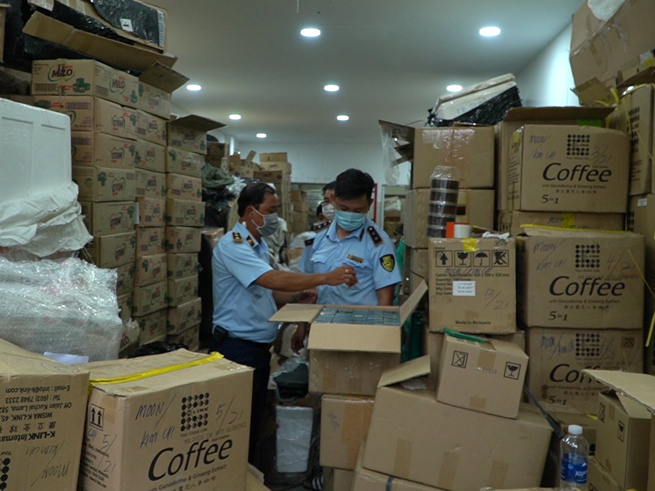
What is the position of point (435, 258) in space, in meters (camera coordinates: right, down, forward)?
(0.36, 0.04, 2.10)

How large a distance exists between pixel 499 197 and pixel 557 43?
283cm

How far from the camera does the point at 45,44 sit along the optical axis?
265 cm

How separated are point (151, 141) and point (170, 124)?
1.52 ft

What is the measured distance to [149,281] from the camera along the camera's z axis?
3517 mm

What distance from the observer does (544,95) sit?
5.17 meters

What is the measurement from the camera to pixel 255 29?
4.83 metres

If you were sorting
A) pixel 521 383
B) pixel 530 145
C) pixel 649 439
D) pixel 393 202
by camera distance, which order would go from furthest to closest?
pixel 393 202, pixel 530 145, pixel 521 383, pixel 649 439

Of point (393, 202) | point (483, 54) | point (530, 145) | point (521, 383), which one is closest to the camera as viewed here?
point (521, 383)

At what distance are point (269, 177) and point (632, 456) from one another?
23.6ft

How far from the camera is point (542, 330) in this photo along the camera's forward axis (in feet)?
6.99

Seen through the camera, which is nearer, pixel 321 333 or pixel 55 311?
pixel 55 311

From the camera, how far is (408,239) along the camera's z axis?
2904 millimetres

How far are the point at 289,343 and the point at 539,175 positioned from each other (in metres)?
1.71

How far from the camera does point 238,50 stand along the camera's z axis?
18.0 feet

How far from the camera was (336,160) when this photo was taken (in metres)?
12.0

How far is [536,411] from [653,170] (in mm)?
874

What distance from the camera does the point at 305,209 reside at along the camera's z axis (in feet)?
34.3

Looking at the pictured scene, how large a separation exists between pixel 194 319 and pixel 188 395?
3014 millimetres

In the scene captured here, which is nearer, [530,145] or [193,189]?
[530,145]

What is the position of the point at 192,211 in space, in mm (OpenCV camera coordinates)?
(-939, -236, 4270)

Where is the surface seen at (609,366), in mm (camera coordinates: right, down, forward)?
(935, 403, 2127)

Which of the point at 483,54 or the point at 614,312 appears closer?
the point at 614,312
